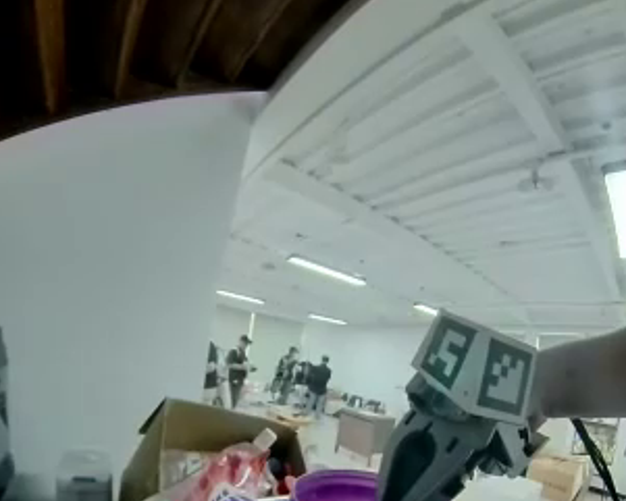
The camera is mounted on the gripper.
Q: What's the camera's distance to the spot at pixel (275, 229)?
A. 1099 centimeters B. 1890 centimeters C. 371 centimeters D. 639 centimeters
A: C. 371 centimeters
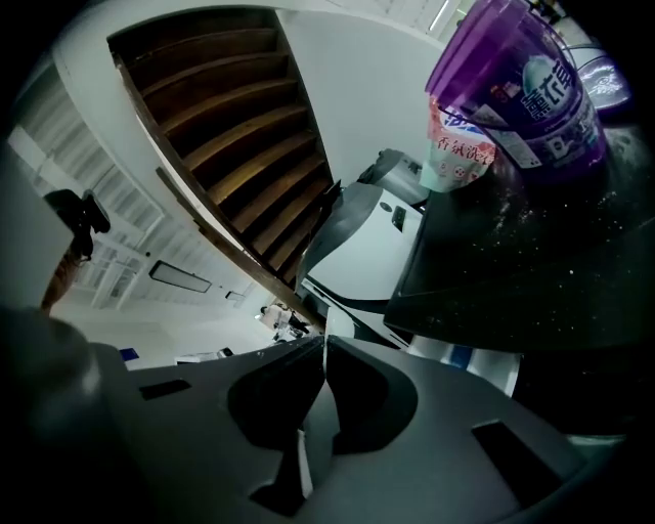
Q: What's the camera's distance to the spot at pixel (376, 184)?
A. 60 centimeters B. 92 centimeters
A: B. 92 centimeters
